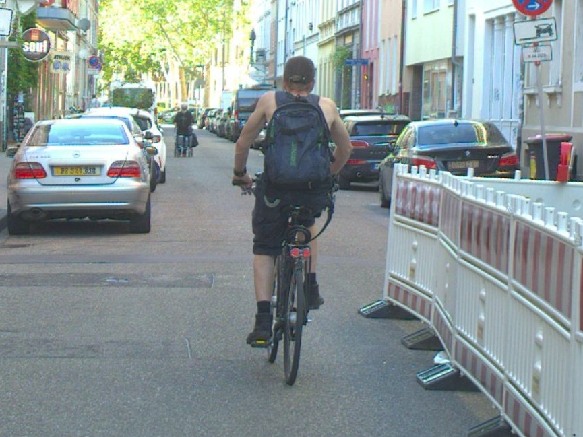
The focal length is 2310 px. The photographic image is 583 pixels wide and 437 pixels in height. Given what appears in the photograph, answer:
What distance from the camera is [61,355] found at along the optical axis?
13724 millimetres

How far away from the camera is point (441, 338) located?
1460cm

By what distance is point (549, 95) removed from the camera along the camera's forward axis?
47938mm

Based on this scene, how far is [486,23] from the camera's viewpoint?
2271 inches

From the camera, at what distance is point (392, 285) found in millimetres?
19942

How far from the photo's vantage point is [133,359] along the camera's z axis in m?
13.6

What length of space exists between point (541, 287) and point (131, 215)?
18192 mm

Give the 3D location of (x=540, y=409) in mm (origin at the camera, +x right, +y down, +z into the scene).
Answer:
(1039, 794, 9764)

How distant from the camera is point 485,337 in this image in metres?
12.0

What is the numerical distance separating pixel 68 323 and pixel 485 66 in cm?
4228

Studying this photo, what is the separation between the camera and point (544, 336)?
32.1 ft

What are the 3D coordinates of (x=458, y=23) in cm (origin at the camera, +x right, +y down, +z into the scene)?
(446, -516, 6177)

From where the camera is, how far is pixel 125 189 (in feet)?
88.0

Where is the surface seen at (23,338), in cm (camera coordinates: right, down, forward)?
(-171, 76, 1475)
